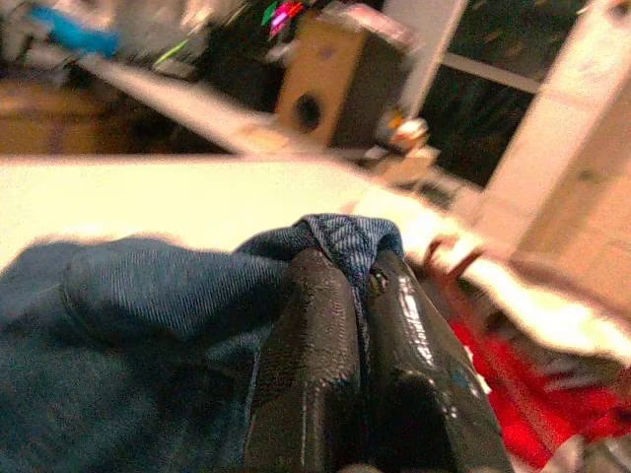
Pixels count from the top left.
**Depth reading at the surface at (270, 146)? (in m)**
0.942 m

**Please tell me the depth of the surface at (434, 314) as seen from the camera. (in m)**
0.069 m

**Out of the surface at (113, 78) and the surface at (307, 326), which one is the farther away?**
the surface at (113, 78)

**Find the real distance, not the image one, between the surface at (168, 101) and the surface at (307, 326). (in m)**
1.043 m

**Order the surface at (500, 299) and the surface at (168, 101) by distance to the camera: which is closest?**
the surface at (500, 299)

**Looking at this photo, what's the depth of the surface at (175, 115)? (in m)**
0.949 m

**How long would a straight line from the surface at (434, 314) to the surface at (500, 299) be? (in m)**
0.387 m

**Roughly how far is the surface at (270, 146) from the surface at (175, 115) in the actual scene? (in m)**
0.241 m

